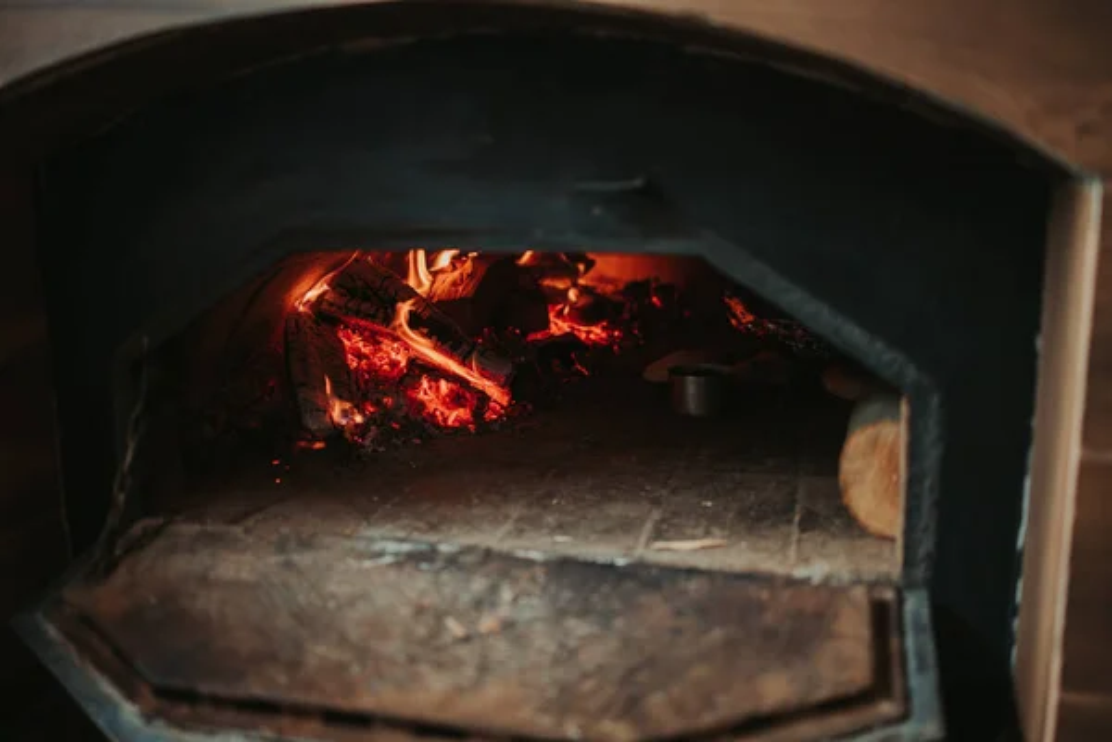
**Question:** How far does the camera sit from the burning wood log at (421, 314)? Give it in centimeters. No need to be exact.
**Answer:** 140 centimeters.

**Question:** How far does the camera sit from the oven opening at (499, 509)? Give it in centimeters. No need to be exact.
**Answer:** 117 centimeters.

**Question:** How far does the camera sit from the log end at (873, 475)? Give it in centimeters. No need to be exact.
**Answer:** 110 centimeters.

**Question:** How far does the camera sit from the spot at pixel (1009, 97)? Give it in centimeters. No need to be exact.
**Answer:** 88 centimeters.

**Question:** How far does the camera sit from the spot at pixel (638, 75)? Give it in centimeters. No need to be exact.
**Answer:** 98 centimeters.

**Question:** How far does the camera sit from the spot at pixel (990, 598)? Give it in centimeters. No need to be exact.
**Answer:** 101 centimeters.

